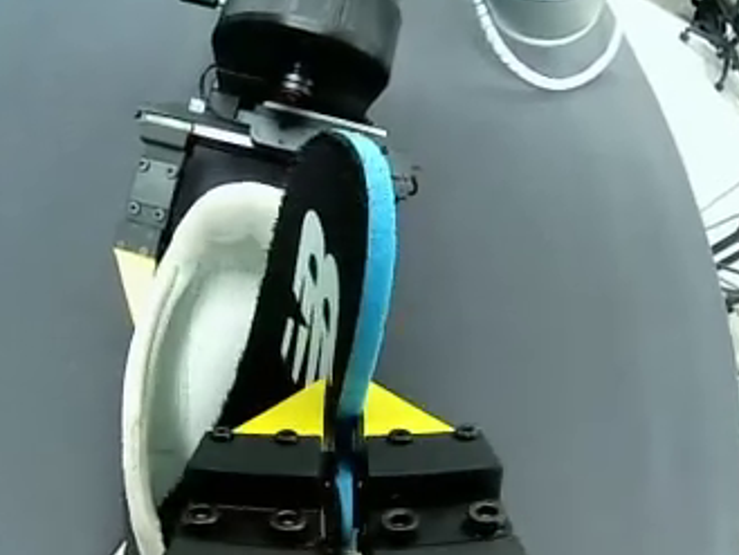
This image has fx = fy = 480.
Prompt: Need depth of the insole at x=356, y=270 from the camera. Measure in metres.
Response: 0.093

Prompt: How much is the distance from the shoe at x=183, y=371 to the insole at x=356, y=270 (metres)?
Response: 0.107

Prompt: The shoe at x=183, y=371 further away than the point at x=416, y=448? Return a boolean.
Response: true

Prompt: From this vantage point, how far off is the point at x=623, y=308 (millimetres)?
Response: 310

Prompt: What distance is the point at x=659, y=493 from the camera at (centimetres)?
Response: 26.8

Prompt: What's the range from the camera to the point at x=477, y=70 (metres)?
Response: 0.354

